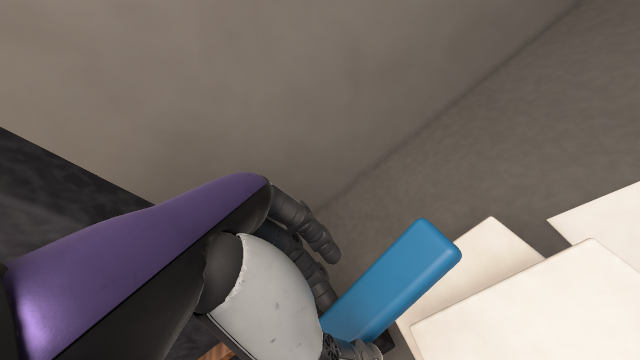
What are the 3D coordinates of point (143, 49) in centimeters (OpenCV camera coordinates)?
(-71.1, -52.6, 99.6)

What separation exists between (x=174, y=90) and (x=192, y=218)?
1.226 meters

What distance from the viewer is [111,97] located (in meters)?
1.053

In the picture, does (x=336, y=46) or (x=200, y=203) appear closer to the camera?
(x=200, y=203)

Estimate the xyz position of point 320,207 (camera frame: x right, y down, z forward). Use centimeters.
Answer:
(0.4, 19.5, 175.5)

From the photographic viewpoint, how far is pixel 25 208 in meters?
0.316

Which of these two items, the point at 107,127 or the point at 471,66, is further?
the point at 471,66

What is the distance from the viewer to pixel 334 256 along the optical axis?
30.3 centimetres

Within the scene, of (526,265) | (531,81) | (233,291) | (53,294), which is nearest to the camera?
(53,294)

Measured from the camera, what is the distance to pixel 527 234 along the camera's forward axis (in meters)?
0.967

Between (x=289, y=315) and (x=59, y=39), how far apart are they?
1.363 metres

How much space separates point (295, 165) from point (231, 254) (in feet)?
4.574

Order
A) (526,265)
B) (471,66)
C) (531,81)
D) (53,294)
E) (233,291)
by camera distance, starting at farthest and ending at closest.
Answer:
(471,66), (531,81), (526,265), (233,291), (53,294)

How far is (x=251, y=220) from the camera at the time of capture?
0.162m

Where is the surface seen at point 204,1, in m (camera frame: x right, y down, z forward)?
(-0.453, -0.700, 0.970)

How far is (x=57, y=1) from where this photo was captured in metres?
0.859

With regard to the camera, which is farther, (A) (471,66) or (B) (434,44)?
(A) (471,66)

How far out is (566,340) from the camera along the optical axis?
20.16 inches

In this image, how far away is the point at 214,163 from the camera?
53.06 inches

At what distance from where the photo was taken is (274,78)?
119.8 cm

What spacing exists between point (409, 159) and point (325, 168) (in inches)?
20.67

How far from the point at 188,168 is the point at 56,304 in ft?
4.627

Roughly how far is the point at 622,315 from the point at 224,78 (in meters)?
1.425
